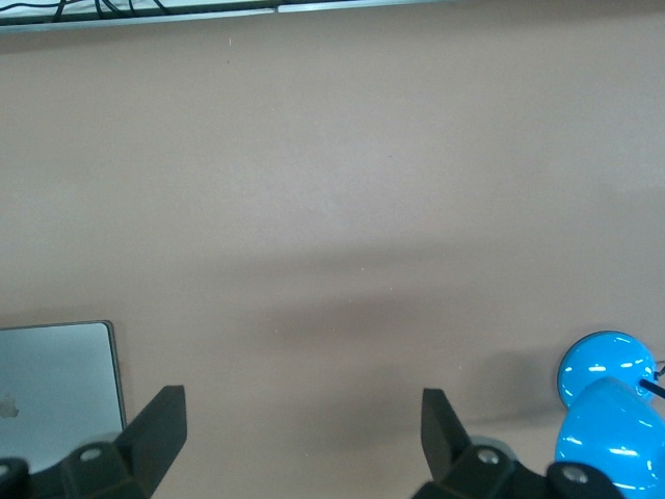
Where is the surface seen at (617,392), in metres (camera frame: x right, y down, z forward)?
(0.266, 0.133, 0.375)

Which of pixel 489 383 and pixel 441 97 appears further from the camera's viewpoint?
pixel 489 383

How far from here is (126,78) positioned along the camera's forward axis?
0.532m

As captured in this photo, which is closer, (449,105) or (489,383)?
(449,105)

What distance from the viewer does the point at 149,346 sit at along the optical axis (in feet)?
1.849

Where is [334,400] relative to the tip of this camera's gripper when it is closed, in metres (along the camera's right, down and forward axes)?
(0.009, 0.156, 0.415)

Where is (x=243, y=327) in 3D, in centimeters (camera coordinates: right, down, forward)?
(-12.9, 10.8, 56.6)

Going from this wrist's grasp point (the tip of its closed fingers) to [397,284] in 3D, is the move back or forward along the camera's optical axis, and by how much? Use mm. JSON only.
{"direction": "forward", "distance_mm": 403}

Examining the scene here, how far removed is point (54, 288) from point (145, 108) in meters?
0.279

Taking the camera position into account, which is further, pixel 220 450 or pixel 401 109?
pixel 220 450

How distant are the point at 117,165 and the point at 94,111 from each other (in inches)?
3.04

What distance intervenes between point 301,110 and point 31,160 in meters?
0.371

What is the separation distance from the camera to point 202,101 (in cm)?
53.7

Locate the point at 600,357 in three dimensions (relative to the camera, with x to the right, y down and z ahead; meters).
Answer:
(0.381, 0.152, 0.573)

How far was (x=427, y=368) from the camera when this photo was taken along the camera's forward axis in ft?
1.901

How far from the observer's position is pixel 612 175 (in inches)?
22.15

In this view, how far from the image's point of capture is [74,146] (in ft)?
1.763

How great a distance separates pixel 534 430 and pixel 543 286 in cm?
21.8

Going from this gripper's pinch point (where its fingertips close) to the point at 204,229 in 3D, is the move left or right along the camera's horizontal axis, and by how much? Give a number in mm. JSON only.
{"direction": "left", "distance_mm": 169}

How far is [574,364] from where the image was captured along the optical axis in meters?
0.577

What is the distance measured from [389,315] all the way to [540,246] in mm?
237

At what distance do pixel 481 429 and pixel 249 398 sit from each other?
34.3cm

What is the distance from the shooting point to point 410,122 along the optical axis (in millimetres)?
547

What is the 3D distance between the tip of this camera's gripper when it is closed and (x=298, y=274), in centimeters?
40.0

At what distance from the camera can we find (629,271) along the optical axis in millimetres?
577
